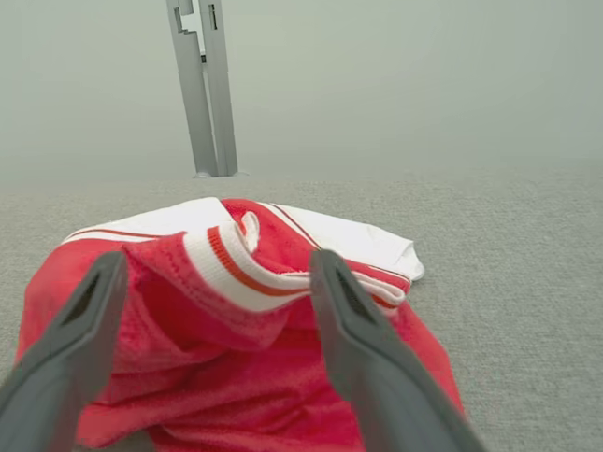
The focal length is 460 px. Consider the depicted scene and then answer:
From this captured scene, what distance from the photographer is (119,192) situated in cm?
43.4

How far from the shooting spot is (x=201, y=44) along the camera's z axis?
67.5 centimetres

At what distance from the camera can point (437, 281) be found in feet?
0.990

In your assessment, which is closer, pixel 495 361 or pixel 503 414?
pixel 503 414

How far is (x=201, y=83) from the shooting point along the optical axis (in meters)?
0.706

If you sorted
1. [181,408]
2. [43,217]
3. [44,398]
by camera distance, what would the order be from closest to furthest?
[44,398], [181,408], [43,217]

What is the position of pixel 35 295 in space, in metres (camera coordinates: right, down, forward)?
(-0.125, 0.034, 0.200)

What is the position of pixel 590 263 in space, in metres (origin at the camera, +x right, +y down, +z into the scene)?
(0.171, 0.023, 0.318)

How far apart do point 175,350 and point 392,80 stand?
0.633 meters

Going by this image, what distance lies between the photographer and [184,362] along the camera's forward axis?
158 mm

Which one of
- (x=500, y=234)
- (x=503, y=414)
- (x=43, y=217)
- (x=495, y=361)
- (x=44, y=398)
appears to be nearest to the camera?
(x=44, y=398)

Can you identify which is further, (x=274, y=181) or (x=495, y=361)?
(x=274, y=181)

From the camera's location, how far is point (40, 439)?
0.059 m

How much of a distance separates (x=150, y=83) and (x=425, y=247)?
1.778 feet

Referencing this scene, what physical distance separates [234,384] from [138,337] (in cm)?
4.8

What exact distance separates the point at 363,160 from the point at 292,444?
24.84 inches

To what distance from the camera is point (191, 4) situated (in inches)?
25.53

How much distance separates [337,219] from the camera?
30.6 cm

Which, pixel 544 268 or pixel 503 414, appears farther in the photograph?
pixel 544 268

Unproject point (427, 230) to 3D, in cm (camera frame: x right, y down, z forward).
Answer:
(8.7, 0.3, 35.3)

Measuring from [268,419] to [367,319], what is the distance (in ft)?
0.354

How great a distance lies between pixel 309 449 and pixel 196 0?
64.2 centimetres

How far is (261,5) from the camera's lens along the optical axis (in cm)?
64.8
